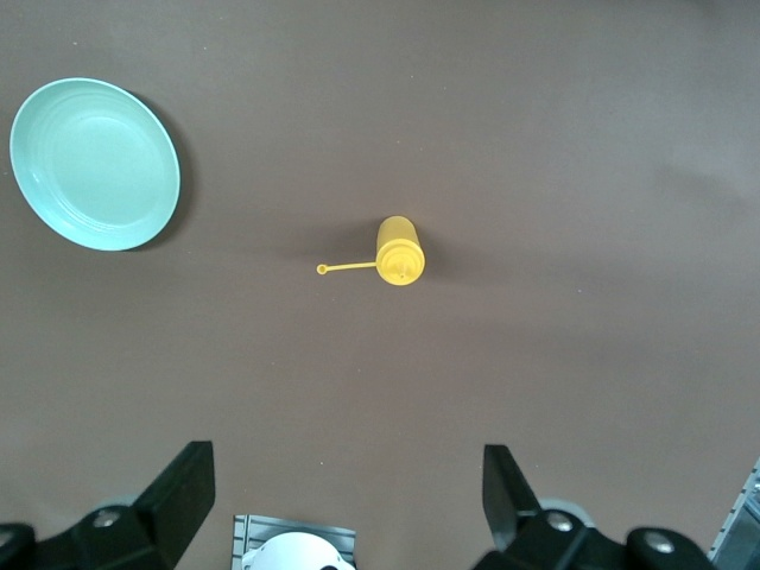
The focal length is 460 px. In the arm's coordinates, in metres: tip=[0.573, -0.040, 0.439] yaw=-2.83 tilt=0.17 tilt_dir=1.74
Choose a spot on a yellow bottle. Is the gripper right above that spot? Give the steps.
Yellow bottle: at (399, 261)
Spot straight below the gripper: (376, 260)
Gap right in the picture ≈ 0.022 m
Gap up in the picture ≈ 0.001 m
Picture right, in the arm's axes = (cos(yaw), sin(yaw)) = (cos(-2.83), sin(-2.83)) = (-0.952, -0.307)
Picture up, in the arm's axes = (-sin(yaw), cos(yaw)) = (0.307, -0.952)
Move = gap right × picture right + gap up × picture up = 0.022 × (-0.952, -0.307) + 0.001 × (0.307, -0.952) = (-0.021, -0.008) m
New position = tip + move = (0.573, -0.040) + (-0.021, -0.008) = (0.552, -0.048) m
Length of the move = √((-0.021)² + (-0.008)²) = 0.022 m
Lined up (within 0.02 m)? 0.022 ≥ 0.02, so no
